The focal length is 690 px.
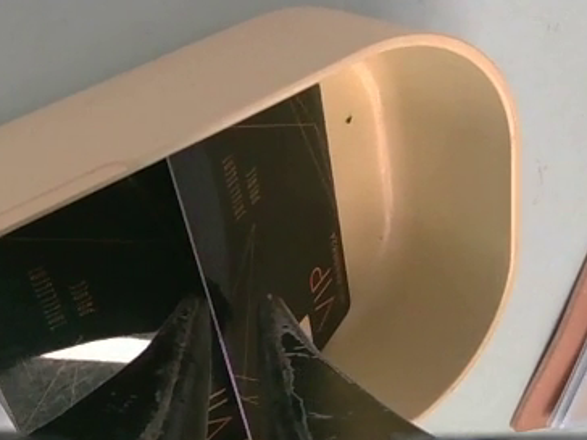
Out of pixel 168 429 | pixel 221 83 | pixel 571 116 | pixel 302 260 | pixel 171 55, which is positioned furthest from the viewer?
pixel 571 116

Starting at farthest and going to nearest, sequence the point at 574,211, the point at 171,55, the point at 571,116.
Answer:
the point at 574,211
the point at 571,116
the point at 171,55

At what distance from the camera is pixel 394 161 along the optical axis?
186 millimetres

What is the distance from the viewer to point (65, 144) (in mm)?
114

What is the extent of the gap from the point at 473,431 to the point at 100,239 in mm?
210

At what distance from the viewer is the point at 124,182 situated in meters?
0.131

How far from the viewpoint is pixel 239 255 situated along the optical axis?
0.155m

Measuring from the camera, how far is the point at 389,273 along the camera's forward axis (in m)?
0.199

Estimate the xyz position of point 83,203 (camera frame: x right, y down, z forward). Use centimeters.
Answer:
(-3.9, -0.3, 12.7)

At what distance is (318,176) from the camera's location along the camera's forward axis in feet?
0.552

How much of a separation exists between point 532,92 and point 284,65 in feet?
0.405

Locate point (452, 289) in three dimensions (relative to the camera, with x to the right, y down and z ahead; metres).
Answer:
(0.041, 0.018, 0.185)

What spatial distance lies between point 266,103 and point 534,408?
0.778ft

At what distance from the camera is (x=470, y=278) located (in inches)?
7.12

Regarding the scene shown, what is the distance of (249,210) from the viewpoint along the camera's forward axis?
154 millimetres

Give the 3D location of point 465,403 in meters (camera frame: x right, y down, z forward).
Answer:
(0.066, 0.072, 0.274)

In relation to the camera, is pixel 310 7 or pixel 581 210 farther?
pixel 581 210

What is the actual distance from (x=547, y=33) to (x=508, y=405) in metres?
0.156

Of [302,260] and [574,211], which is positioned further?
[574,211]

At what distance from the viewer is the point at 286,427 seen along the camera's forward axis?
0.080 m

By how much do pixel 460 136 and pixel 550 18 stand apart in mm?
72

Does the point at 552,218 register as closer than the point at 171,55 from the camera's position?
No

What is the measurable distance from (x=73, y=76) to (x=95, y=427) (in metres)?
0.082
